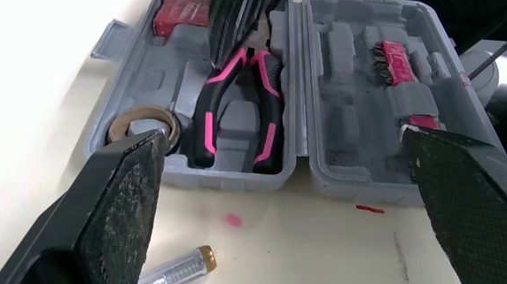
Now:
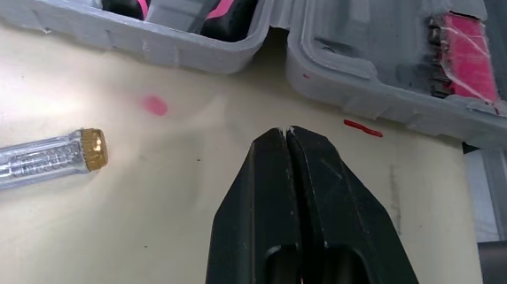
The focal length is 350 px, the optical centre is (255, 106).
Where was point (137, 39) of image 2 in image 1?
[217, 181]
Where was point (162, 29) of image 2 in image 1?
[233, 174]
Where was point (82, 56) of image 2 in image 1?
[182, 195]
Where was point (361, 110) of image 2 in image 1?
[365, 199]
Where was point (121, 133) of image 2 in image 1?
[218, 243]
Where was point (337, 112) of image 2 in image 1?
[350, 202]
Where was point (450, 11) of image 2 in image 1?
[412, 114]
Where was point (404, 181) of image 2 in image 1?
[403, 243]
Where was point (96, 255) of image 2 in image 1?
out of view
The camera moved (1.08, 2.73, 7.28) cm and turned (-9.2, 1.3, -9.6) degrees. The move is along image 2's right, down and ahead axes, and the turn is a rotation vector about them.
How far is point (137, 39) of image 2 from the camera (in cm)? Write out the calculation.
Match in image 1: (217, 181)
Lens distortion: small
Without the rotation = (217, 181) rotated by (9.2, -1.3, 9.6) degrees = (203, 116)
Disparity in y = 116 − 39 = 77 px
Pixels from centre = 116 − 106 = 10 px
Depth = (focal length × move down − pixels from centre × move ahead) ÷ disparity = (350 × 2.73 − 10 × 7.28) ÷ 77 = (955.5 − 72.8) ÷ 77 = 882.7 ÷ 77 = 11.5 cm
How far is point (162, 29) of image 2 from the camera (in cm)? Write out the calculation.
Match in image 1: (233, 174)
Lens distortion: small
Without the rotation = (233, 174) rotated by (9.2, -1.3, 9.6) degrees = (219, 112)
Disparity in y = 112 − 29 = 83 px
Pixels from centre = 112 − 106 = 6 px
Depth = (focal length × move down − pixels from centre × move ahead) ÷ disparity = (350 × 2.73 − 6 × 7.28) ÷ 83 = (955.5 − 43.68) ÷ 83 = 911.82 ÷ 83 = 11.0 cm
